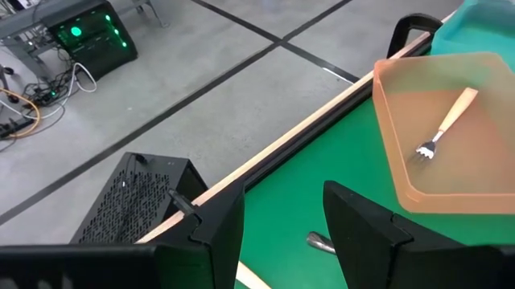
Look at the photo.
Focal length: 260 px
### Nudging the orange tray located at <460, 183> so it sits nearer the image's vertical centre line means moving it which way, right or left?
left

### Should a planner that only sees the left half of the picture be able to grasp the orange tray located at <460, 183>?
no

